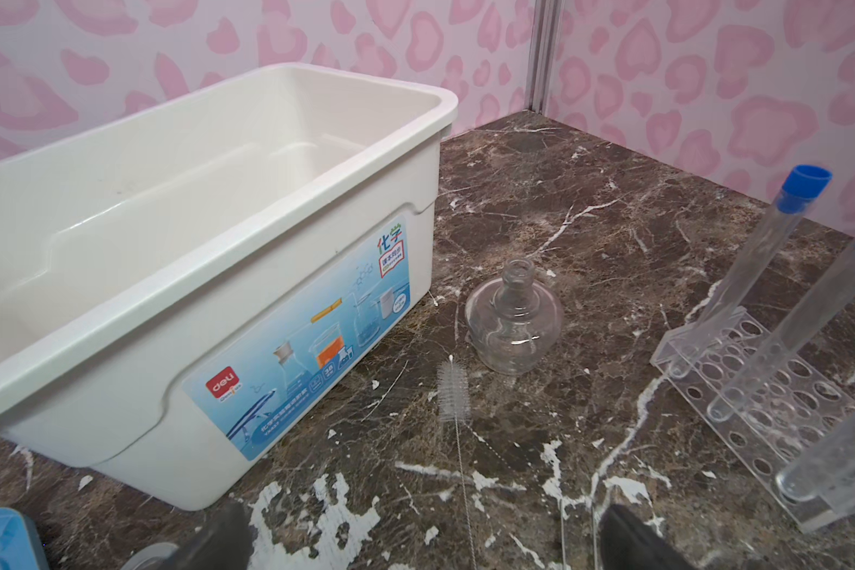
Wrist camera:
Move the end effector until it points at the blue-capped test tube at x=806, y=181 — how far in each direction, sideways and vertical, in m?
0.197 to the right / 0.061 up
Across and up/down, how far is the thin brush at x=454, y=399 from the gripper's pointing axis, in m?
0.029 to the right / 0.096 down
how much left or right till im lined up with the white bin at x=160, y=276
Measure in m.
0.107 to the left
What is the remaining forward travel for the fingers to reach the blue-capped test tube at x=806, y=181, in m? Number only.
0.130
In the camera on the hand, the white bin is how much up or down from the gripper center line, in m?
0.032 up
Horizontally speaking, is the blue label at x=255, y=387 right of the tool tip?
No.
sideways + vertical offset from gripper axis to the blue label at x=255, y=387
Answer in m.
0.103 to the left / 0.055 down
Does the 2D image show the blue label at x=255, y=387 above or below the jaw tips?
Above.
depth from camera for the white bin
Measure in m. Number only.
0.154
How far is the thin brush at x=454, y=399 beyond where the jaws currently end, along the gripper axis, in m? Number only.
0.167
